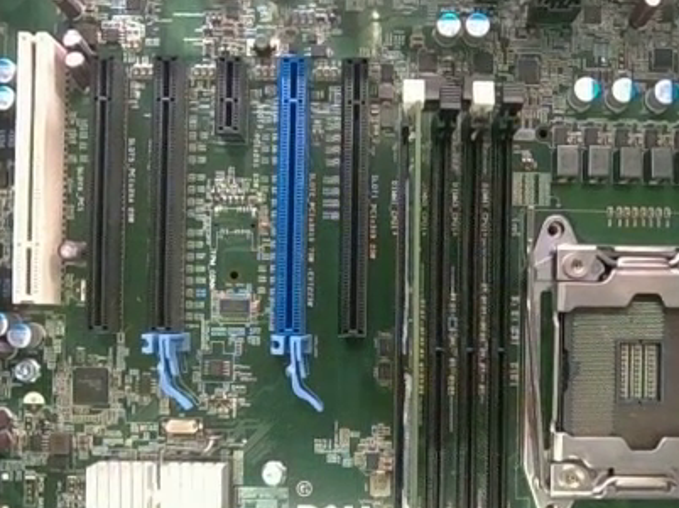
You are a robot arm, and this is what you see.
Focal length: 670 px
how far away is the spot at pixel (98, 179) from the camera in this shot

~8.8in

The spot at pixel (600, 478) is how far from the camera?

~8.2in

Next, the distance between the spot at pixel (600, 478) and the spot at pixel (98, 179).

~7.5in

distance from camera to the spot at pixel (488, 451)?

~8.4in

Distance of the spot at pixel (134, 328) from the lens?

~8.8in

